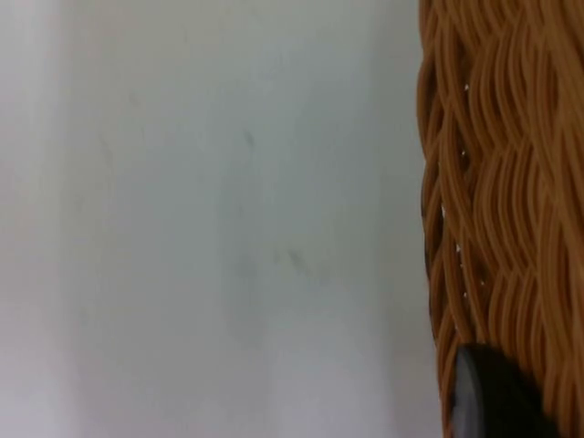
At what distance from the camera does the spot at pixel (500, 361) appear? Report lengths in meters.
0.128 m from the camera.
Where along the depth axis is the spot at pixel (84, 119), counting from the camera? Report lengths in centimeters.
About 24.1 cm.
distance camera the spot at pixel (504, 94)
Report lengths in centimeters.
Close to 13.3 cm.
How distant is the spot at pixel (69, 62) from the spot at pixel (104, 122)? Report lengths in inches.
About 1.1 in.
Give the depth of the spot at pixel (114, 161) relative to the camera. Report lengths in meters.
0.243 m, roughly.
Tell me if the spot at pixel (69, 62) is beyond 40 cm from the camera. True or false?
False.
